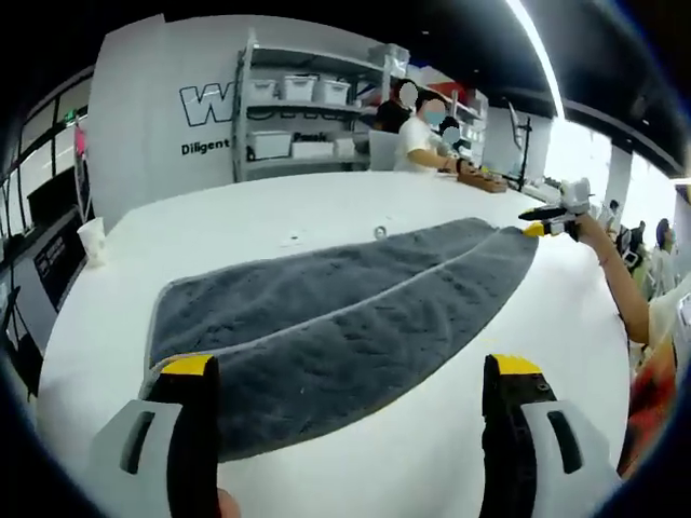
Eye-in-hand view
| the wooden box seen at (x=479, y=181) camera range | 1117 millimetres |
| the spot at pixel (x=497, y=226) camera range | 539 millimetres |
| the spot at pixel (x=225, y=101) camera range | 1684 millimetres |
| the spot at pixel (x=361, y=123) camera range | 2675 millimetres |
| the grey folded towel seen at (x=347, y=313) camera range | 225 millimetres |
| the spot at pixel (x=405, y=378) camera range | 162 millimetres |
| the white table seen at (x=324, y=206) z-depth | 543 millimetres |
